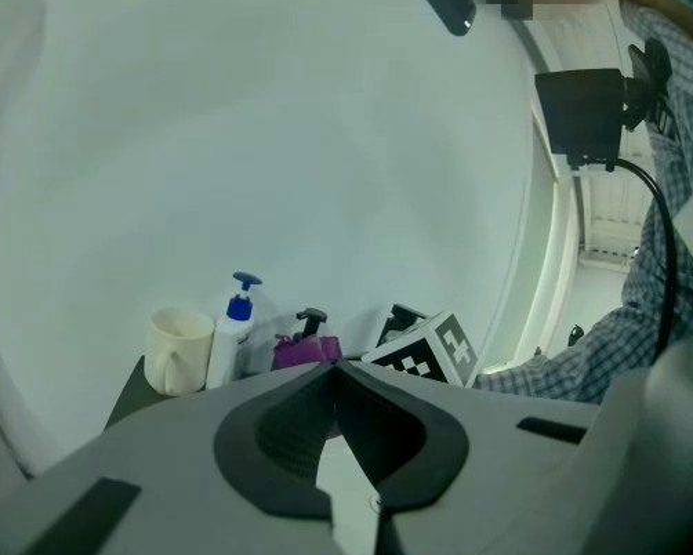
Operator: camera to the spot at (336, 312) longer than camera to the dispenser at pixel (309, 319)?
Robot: yes
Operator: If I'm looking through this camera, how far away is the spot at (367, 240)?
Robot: 0.390 m
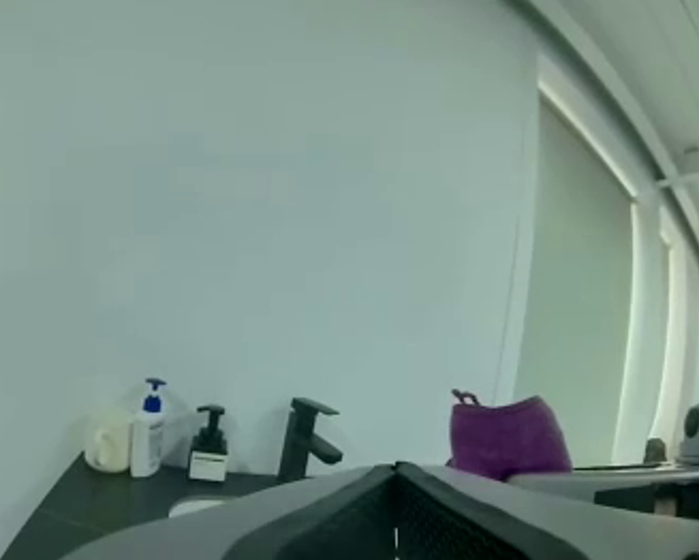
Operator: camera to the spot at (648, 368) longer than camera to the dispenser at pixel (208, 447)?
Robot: yes
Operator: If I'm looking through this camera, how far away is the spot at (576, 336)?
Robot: 1.454 m
